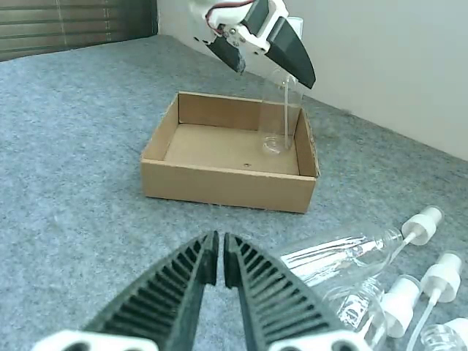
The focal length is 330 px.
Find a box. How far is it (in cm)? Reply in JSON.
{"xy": [227, 179], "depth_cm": 28.3}
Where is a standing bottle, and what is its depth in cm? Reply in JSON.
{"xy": [281, 110], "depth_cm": 35.5}
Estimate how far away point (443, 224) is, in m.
0.31
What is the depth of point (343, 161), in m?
0.39
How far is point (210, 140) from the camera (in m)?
0.39
